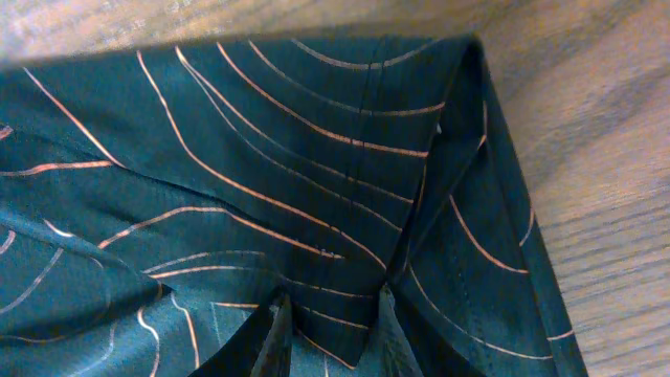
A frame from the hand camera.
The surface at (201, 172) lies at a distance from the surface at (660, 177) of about twelve centimetres.
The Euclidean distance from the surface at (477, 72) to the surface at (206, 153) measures eight centimetres.
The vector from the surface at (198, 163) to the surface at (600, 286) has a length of eleven centimetres.
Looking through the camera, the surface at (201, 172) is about ten centimetres away.
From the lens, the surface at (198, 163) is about ten centimetres away.
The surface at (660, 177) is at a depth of eight centimetres.
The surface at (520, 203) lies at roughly nine centimetres from the camera.
